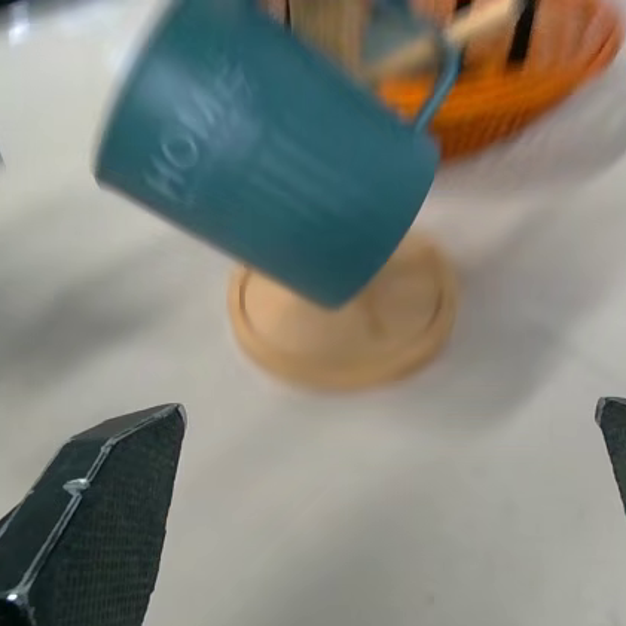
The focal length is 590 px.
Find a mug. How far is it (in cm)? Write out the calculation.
Position in the image: (263, 156)
Edge pixels: (140, 54), (424, 195)
Size in pixels = sqrt((424 - 140)^2 + (195 - 54)^2) = 317 px
Actual size: about 9.6 cm
Depth = focal length * actual size / size in pixels = 590 * 9.6 / 317 = 17.9 cm
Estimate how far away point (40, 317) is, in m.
0.320
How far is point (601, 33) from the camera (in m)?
0.381
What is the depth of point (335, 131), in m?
0.181
